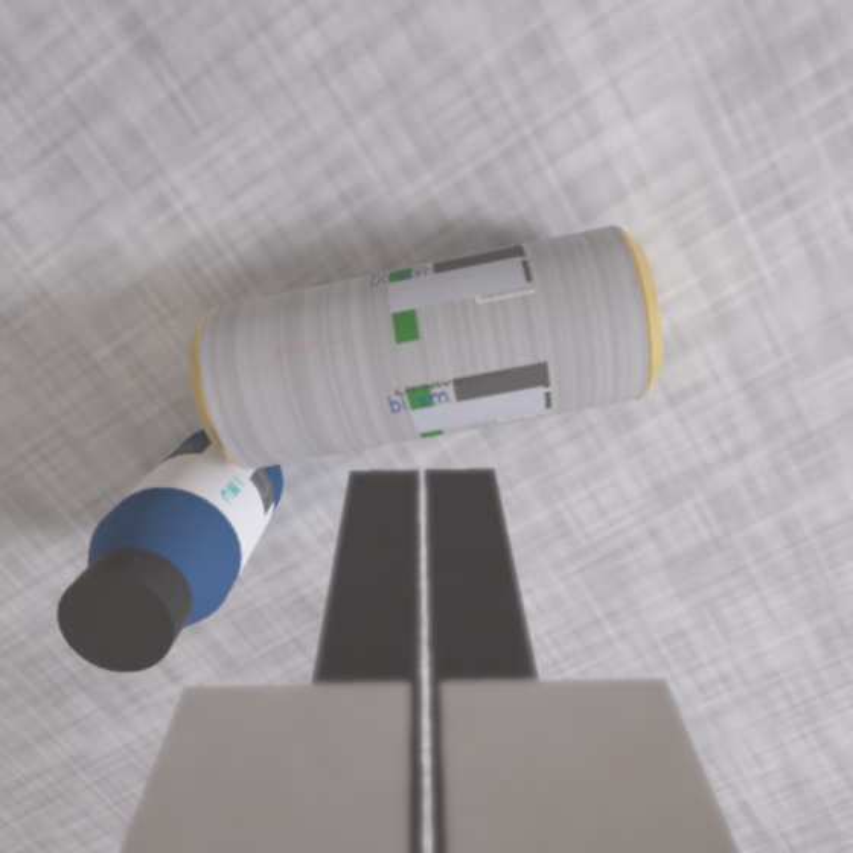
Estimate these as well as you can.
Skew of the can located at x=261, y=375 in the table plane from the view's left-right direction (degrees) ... 12
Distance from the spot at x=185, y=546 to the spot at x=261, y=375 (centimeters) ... 5
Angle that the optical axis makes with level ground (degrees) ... 70
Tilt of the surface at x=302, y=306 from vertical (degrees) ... 29
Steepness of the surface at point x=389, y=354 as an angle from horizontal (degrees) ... 16
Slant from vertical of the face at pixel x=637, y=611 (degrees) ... 90
